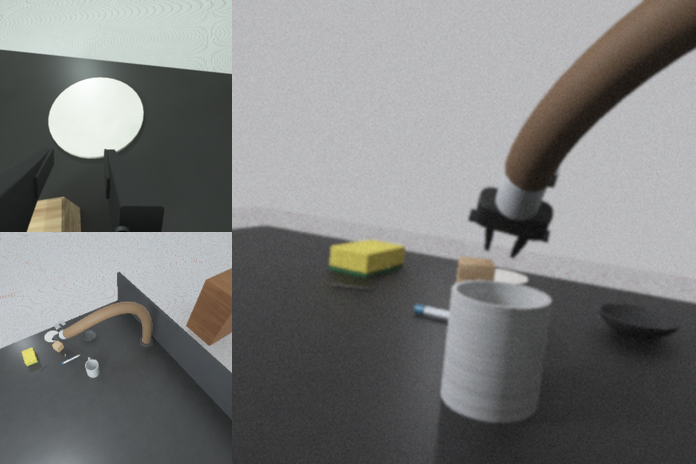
Operator: distance from camera to the coaster seen at (95,117)? I need it in m. Digits only.
Robot: 0.19
Operator: What's the z-distance of the spot at (227,30) from the camera? I need it in m. Digits only.
Robot: 1.33
Operator: Which is nearer to us in this shot, the spot at (70,186) or the spot at (35,42)?
Robot: spot at (70,186)
Operator: Estimate how far from the lens the spot at (4,16) is. I need it in m. Digits only.
Robot: 1.69
Operator: How much distance lies between the coaster seen at (95,117) and the spot at (71,39), point to point? I need it in m. Digits only.
Robot: 1.39
